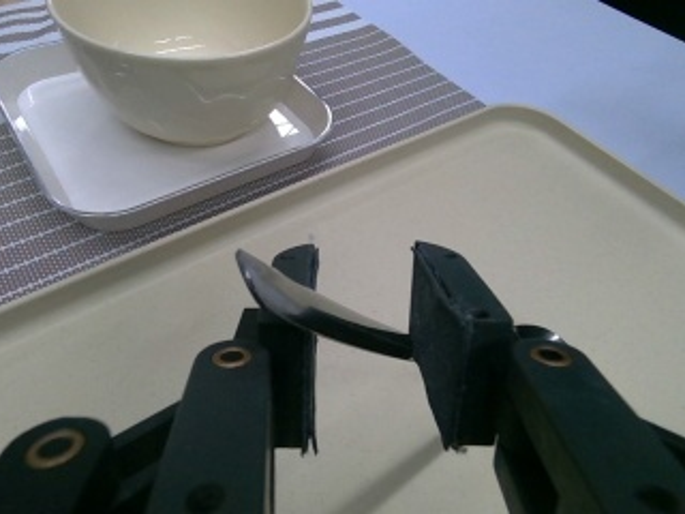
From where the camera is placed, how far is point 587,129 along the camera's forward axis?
32.1cm

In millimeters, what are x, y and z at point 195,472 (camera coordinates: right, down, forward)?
(-15, 22, 47)

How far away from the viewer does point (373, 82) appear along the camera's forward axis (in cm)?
31.8

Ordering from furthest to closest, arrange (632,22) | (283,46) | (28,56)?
(632,22)
(28,56)
(283,46)

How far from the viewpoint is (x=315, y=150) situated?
25.7 centimetres

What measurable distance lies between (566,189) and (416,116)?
0.099 m

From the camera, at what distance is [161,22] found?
25.4 centimetres

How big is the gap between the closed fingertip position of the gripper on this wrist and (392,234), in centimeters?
11.7

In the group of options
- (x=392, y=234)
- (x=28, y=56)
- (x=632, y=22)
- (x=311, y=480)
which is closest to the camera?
(x=311, y=480)

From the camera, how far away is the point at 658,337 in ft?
0.704

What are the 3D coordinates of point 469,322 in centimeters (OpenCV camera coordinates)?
(1.9, 1.0, 7.1)

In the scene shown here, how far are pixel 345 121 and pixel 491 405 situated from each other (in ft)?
0.782

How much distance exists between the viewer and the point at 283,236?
0.215 m

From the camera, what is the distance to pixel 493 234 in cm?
23.9

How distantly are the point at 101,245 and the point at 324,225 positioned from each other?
10.1 centimetres

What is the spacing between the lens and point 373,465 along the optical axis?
0.522ft

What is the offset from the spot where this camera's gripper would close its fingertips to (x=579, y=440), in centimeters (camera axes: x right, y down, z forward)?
(2.2, 1.4, -6.0)

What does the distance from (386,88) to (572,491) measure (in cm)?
29.8

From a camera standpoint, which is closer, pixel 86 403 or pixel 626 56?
pixel 86 403

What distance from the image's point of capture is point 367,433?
0.542 feet

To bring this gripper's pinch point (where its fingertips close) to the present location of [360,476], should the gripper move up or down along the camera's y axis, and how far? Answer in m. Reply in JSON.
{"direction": "down", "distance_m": 0.067}

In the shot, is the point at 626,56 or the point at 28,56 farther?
the point at 626,56

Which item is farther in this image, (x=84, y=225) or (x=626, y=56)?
(x=626, y=56)

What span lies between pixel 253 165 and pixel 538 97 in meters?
0.227

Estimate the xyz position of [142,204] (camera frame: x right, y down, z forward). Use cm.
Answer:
(-8.8, -2.3, 19.8)

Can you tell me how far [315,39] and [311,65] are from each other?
3.8cm

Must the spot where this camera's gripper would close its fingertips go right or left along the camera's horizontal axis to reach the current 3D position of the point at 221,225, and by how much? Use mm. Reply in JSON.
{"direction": "left", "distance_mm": 58}
